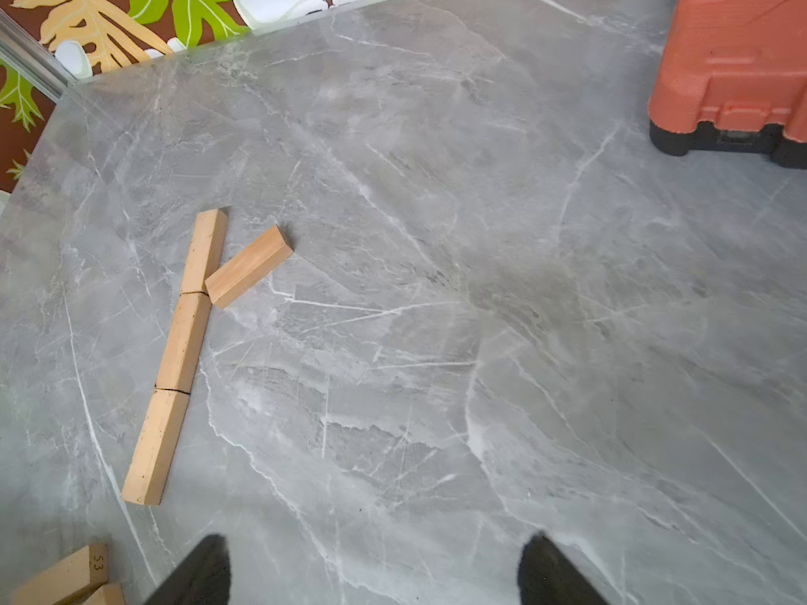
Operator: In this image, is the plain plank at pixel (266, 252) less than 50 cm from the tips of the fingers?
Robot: Yes
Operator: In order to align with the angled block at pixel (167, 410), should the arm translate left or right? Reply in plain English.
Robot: Left.
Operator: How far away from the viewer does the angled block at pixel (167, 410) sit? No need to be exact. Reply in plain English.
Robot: Depth: 33 cm.
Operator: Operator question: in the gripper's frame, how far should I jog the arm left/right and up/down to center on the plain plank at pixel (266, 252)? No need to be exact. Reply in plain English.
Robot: Aligning the claw with the plain plank at pixel (266, 252) in gripper coordinates takes 9 cm to the left and 3 cm down.
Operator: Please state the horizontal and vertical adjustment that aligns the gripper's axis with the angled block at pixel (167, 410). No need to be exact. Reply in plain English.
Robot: The gripper should go 15 cm to the left and 12 cm down.
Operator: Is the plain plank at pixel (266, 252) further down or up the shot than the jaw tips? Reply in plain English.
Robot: The plain plank at pixel (266, 252) is further up in the shot.
